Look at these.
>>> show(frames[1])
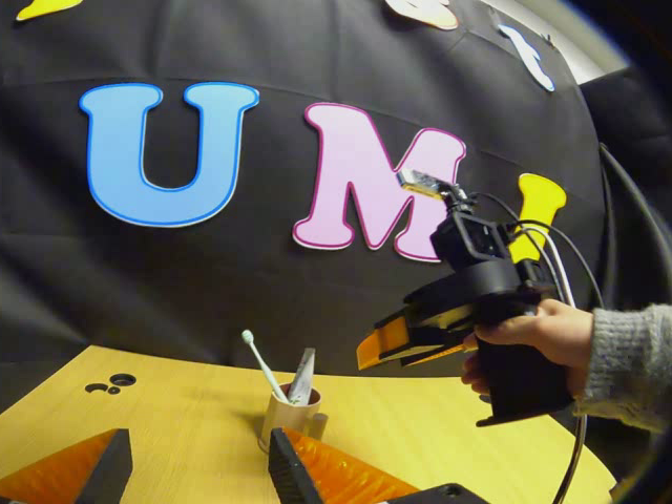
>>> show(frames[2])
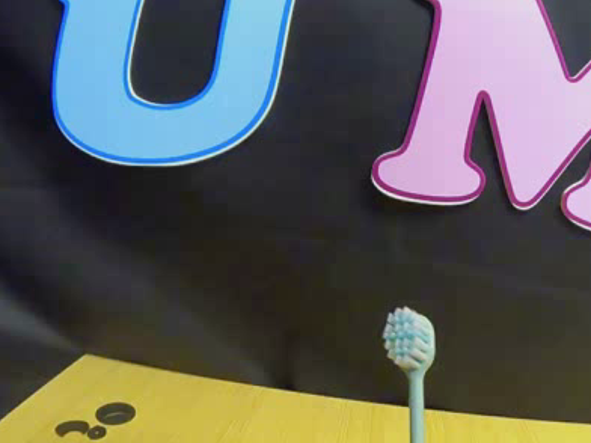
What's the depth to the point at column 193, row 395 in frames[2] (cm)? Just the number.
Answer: 63.4
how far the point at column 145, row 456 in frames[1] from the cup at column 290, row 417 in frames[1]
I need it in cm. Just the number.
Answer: 21.4
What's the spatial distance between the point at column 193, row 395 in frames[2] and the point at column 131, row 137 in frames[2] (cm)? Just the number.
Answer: 39.7
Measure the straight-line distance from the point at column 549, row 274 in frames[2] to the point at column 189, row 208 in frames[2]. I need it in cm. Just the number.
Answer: 43.3
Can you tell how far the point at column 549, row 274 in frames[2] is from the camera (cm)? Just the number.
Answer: 50.9
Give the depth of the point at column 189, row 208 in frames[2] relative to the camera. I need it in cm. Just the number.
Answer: 56.4
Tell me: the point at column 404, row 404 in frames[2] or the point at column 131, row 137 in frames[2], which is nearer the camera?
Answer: point at column 131, row 137 in frames[2]
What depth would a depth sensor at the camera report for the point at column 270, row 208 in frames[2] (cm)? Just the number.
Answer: 54.8
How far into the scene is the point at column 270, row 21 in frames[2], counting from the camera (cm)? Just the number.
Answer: 48.2
